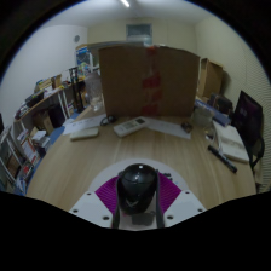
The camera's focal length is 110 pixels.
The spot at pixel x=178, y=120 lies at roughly 44.4 cm from the camera.
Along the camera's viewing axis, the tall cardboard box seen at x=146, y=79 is 36.6 cm out.
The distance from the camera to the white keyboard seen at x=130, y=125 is 38.5 cm.
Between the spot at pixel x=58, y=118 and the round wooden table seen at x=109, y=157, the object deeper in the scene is the spot at pixel x=58, y=118.
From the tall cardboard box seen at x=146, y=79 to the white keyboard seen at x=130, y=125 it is 19.1 cm.
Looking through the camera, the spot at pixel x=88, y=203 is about 7.2 cm away.
